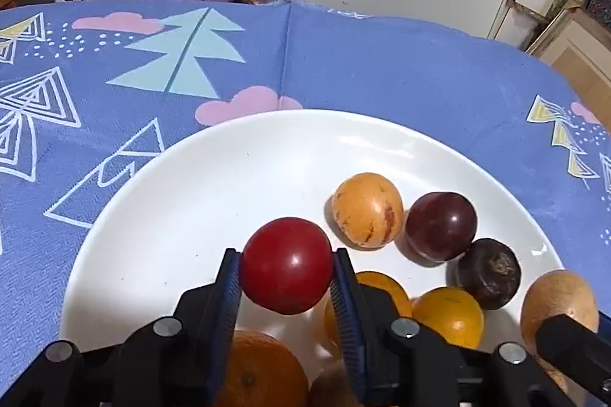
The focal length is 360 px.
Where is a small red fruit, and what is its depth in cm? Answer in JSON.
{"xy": [286, 264], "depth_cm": 10.5}
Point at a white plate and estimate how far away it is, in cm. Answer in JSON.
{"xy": [201, 196], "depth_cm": 17.9}
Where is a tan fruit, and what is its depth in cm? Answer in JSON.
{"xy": [557, 301], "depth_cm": 10.3}
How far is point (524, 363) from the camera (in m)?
0.057
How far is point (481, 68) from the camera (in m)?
0.380
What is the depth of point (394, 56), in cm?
35.0
